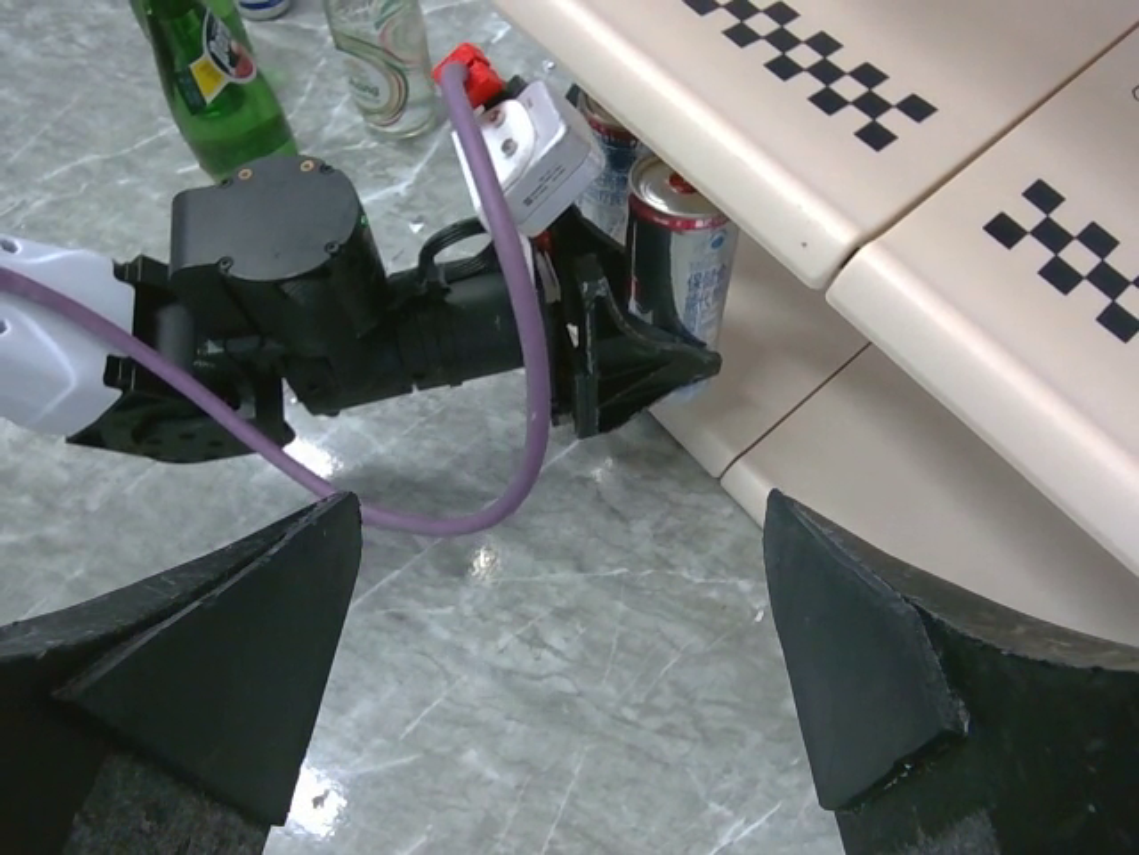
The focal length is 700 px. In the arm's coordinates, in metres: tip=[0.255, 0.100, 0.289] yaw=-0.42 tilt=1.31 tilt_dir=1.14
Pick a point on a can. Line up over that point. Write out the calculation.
Can: at (682, 239)
Going straight down, the gripper lands at: (570, 659)
Offset right in the picture ≈ 0.049 m
Offset up in the picture ≈ 0.158 m
Picture right, in the arm's axes = (cos(yaw), sin(yaw)) = (cos(-0.42), sin(-0.42)) = (0.913, -0.408)
Picture up, in the arm's axes = (-sin(yaw), cos(yaw)) = (0.408, 0.913)
Move = offset right × picture right + offset up × picture up = 0.049 × (0.913, -0.408) + 0.158 × (0.408, 0.913) = (0.109, 0.124) m
Target = tip + move = (0.255, 0.100) + (0.109, 0.124) = (0.364, 0.224) m
Length of the move = √(0.109² + 0.124²) = 0.165 m
Lined up before the move (within 0.02 m)? 0.165 ≥ 0.02, so no
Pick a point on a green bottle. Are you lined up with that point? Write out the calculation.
Green bottle: at (226, 111)
Going straight down, the gripper lands at: (570, 659)
Offset right in the picture ≈ -0.222 m
Offset up in the picture ≈ 0.321 m
Picture right, in the arm's axes = (cos(yaw), sin(yaw)) = (cos(-0.42), sin(-0.42)) = (0.913, -0.408)
Picture up, in the arm's axes = (-sin(yaw), cos(yaw)) = (0.408, 0.913)
Move = offset right × picture right + offset up × picture up = -0.222 × (0.913, -0.408) + 0.321 × (0.408, 0.913) = (-0.072, 0.384) m
Target = tip + move = (0.255, 0.100) + (-0.072, 0.384) = (0.183, 0.484) m
Length of the move = √((-0.072)² + 0.384²) = 0.391 m
Lined up (within 0.02 m)? 0.391 ≥ 0.02, so no
